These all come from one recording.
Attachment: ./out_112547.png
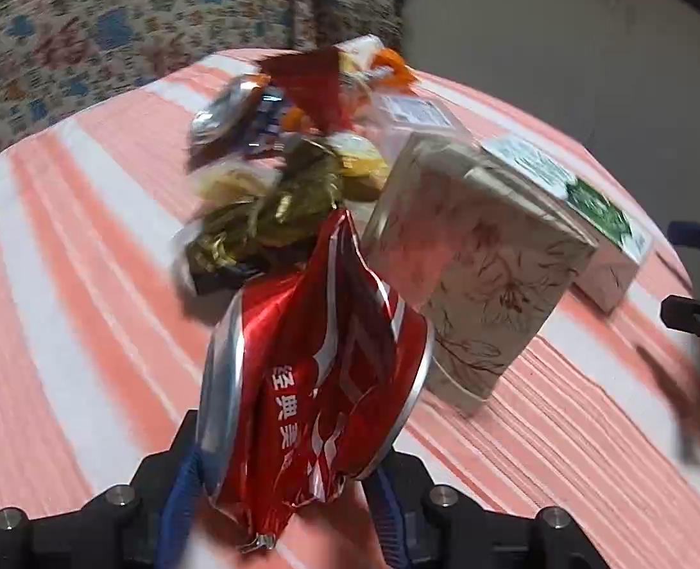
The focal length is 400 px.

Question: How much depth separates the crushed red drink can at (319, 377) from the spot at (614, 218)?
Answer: about 9.2 cm

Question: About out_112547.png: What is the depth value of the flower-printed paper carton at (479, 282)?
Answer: about 12.8 cm

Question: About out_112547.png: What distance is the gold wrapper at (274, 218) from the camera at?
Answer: about 15.3 cm

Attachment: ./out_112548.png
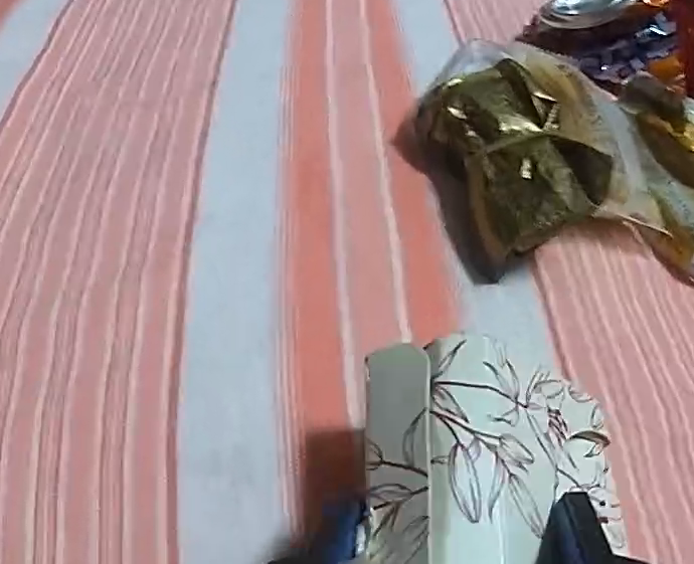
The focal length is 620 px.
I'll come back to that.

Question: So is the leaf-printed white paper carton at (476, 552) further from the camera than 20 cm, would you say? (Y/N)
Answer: N

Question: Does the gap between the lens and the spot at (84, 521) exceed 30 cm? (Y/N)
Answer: N

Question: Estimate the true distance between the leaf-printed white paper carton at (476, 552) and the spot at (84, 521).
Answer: about 9.1 cm

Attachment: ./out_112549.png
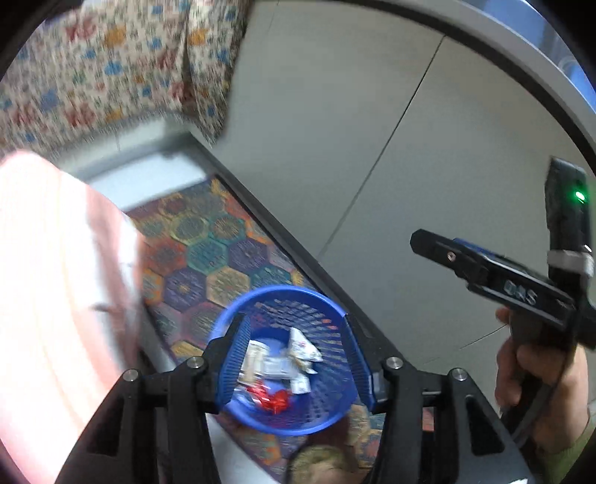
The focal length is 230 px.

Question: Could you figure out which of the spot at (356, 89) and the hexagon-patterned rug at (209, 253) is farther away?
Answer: the hexagon-patterned rug at (209, 253)

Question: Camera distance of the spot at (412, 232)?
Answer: about 38.7 cm

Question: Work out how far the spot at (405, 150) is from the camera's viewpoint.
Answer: about 32.3 cm

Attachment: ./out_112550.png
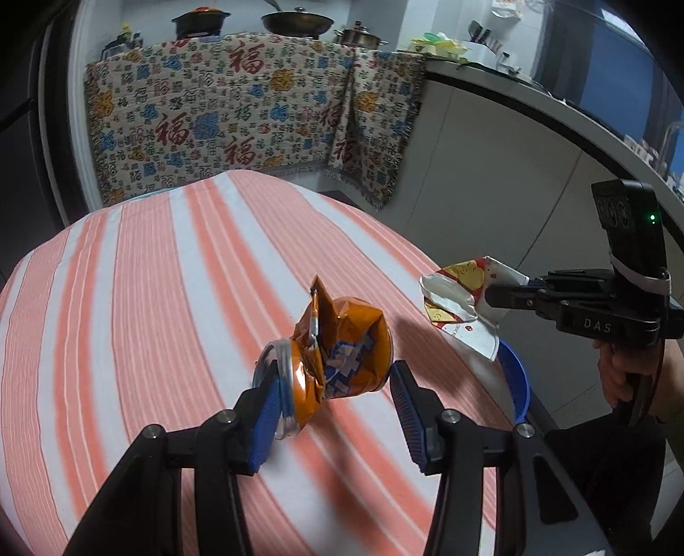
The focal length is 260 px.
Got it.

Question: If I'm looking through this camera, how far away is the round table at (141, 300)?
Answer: about 20.7 cm

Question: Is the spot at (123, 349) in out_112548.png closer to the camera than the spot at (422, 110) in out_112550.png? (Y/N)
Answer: Y

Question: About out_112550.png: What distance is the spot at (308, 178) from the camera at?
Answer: about 105.7 cm

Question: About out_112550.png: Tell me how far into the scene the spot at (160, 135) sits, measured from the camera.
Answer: about 58.3 cm

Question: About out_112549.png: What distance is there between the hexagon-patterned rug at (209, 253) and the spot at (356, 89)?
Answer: about 57.6 cm

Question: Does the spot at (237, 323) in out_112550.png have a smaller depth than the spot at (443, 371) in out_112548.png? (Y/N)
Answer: N

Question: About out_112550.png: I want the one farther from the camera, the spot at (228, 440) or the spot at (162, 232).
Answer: the spot at (162, 232)

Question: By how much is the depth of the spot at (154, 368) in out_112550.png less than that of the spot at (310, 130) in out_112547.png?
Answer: 5.8 cm

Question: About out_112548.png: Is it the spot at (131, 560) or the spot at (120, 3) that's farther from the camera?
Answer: the spot at (120, 3)

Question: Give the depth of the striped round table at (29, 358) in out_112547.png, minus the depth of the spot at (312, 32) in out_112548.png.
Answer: -13.0 cm

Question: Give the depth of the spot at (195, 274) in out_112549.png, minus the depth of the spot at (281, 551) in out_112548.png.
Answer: 47.3 cm

